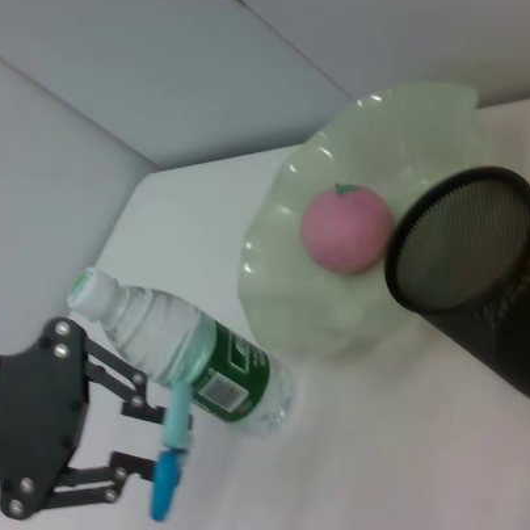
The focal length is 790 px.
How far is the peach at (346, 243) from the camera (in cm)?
57.5
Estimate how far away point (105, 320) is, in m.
0.527
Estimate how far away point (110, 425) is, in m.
0.760
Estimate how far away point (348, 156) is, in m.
0.628
